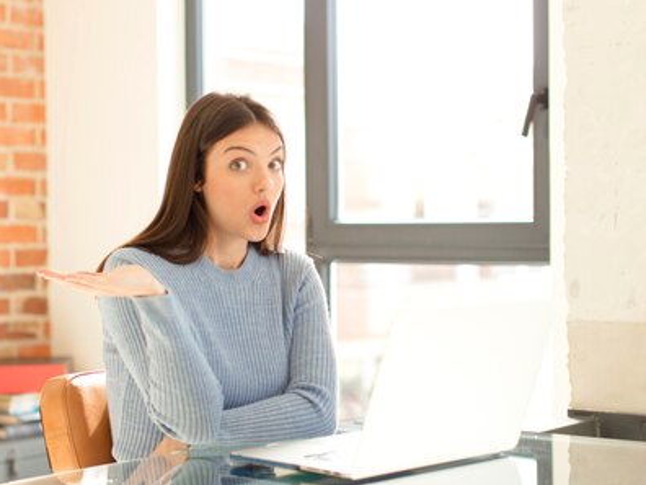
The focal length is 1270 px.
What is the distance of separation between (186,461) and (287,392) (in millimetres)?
725

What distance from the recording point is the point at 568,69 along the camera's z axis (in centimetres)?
255

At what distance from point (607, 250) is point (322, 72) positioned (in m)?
1.38

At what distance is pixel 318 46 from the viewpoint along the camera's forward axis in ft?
12.0

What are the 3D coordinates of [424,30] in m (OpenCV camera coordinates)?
(0.29, -0.60, 3.58)

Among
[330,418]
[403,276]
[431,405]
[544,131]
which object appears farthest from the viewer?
[403,276]

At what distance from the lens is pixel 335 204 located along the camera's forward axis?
365cm

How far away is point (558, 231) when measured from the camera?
119 inches

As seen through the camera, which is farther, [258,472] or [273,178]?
[273,178]

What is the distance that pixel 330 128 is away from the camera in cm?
365

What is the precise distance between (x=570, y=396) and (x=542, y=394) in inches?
30.9

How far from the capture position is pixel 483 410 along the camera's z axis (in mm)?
1670

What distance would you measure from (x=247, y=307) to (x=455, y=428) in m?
0.96

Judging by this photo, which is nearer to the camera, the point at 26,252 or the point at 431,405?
the point at 431,405

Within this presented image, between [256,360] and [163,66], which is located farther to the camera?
[163,66]

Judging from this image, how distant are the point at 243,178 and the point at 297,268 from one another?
238 millimetres

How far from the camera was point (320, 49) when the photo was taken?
3.66 meters

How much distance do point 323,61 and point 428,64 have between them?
30 cm

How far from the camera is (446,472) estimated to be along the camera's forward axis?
162 centimetres

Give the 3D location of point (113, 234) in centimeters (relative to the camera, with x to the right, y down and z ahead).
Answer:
(-66, -3, 401)

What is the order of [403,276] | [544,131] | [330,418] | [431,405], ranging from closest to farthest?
1. [431,405]
2. [330,418]
3. [544,131]
4. [403,276]

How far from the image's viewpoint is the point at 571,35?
2.54 m

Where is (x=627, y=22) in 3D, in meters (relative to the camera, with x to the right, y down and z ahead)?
(0.59, -0.43, 2.46)
